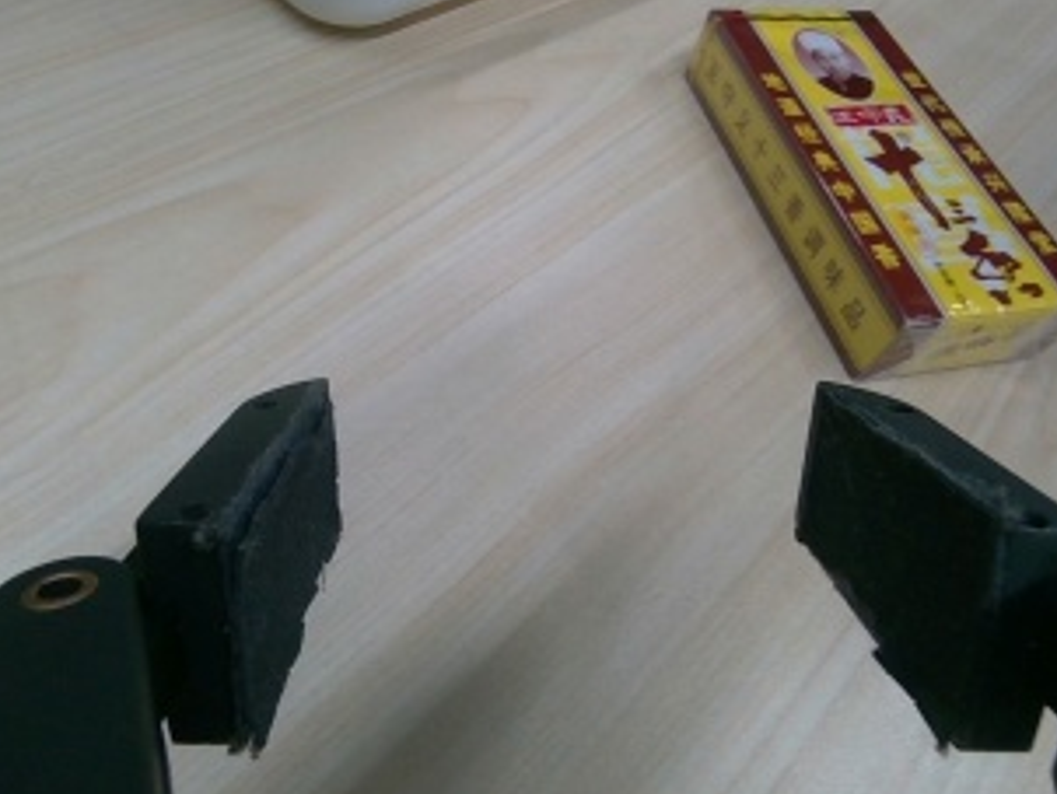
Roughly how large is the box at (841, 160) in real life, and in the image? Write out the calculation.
True size ≈ 12.4 cm
Edge pixels: (727, 11), (993, 359)
Size in the image = sqrt((993 - 727)^2 + (359 - 11)^2) = 438 px
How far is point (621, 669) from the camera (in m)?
0.143
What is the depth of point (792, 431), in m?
0.178
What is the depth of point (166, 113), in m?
0.203
